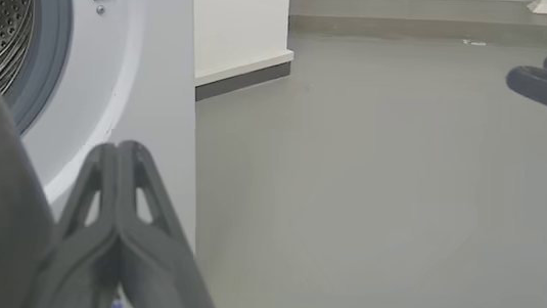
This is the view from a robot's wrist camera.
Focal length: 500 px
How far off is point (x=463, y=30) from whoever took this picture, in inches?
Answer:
70.4 inches
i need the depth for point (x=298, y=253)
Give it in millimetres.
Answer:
867 millimetres
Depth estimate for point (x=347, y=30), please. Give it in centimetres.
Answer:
181.1 centimetres
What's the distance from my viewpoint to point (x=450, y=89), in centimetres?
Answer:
144.0 centimetres
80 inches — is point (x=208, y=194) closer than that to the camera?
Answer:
yes
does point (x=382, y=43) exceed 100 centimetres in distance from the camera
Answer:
yes
